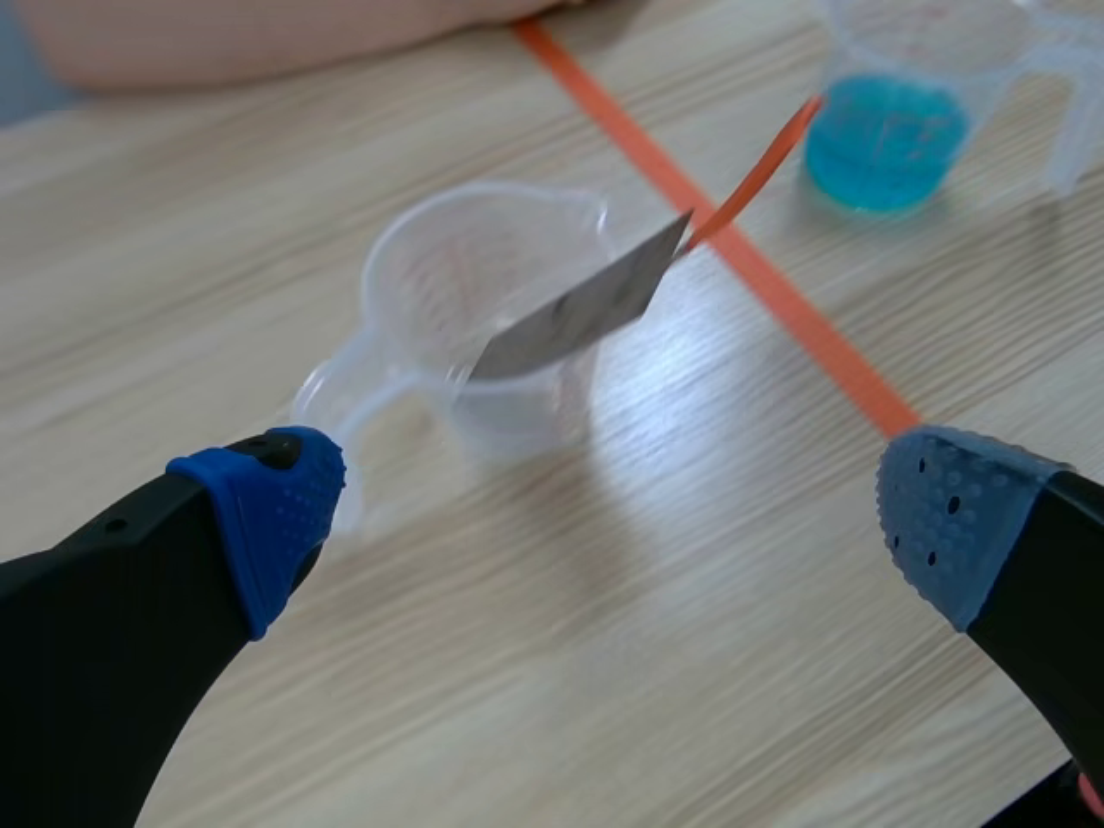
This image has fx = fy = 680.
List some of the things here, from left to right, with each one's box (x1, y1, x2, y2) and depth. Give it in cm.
clear plastic measuring cup: [293, 183, 612, 533], 28.8 cm
orange tape strip: [514, 21, 919, 436], 32.3 cm
blue liquid: [806, 76, 969, 210], 32.4 cm
clear plastic measuring cup: [806, 0, 1104, 210], 29.1 cm

